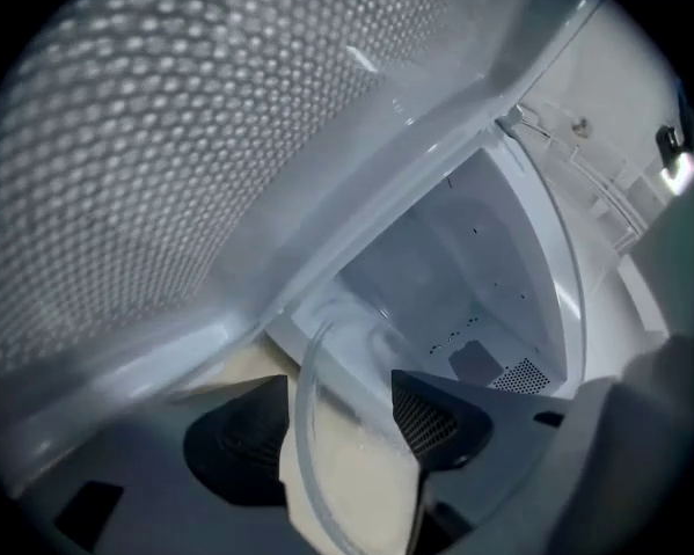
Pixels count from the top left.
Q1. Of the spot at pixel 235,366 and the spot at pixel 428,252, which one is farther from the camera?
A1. spot at pixel 428,252

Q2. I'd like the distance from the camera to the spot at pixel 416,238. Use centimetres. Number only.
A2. 34.8

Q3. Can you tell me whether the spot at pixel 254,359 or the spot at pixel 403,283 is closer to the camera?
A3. spot at pixel 254,359

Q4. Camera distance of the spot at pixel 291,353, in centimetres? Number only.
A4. 12.9

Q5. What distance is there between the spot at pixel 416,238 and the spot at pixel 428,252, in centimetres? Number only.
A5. 3.8

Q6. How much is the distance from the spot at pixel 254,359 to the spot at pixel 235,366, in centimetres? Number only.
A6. 1.8

